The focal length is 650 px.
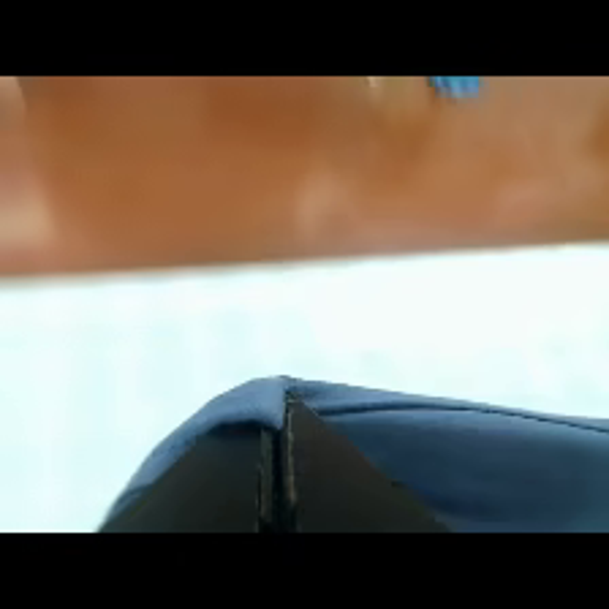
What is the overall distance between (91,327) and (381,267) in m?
0.371

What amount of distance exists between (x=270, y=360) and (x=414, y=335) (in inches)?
7.10

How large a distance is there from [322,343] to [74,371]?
277 millimetres

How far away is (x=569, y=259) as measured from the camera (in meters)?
0.900

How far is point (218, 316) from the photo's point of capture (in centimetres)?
77.0

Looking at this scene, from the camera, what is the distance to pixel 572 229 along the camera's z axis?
3.082 feet

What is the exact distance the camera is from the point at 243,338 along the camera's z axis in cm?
75.3

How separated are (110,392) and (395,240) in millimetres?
431

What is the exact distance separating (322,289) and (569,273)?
346mm

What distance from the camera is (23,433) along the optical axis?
2.114 feet

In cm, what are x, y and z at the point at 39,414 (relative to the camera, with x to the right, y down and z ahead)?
(-24.7, 10.1, 66.0)

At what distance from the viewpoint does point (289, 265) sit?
837 millimetres

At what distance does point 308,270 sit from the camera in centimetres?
83.4

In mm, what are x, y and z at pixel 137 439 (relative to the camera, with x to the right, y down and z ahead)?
(-147, 125, 655)

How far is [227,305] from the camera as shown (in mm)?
781

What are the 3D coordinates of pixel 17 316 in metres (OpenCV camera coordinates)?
(-0.300, 0.002, 0.736)

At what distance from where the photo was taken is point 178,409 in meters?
0.684

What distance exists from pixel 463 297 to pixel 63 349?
0.488 metres
